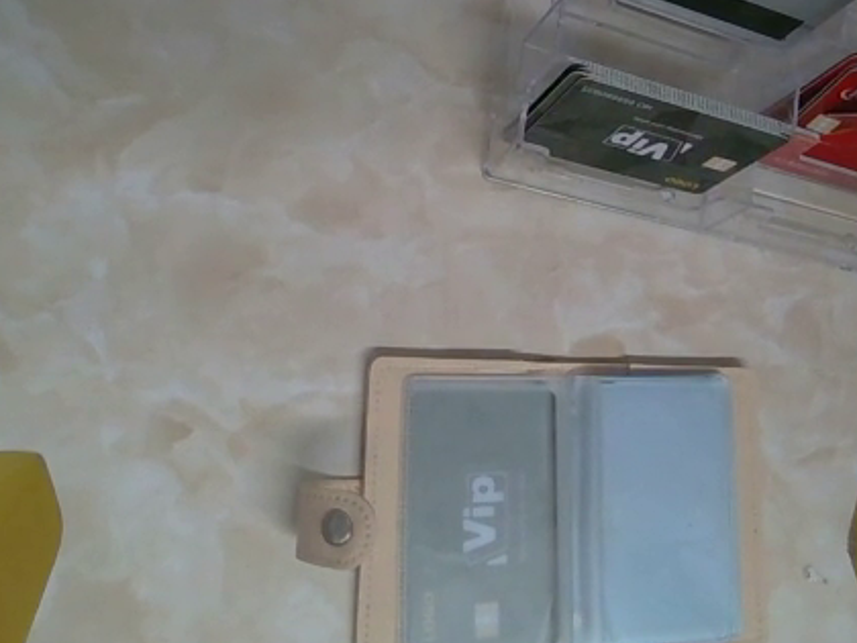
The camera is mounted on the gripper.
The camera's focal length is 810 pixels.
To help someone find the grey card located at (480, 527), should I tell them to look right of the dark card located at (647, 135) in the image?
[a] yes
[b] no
b
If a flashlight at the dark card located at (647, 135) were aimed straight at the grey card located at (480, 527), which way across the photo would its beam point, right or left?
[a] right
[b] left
b
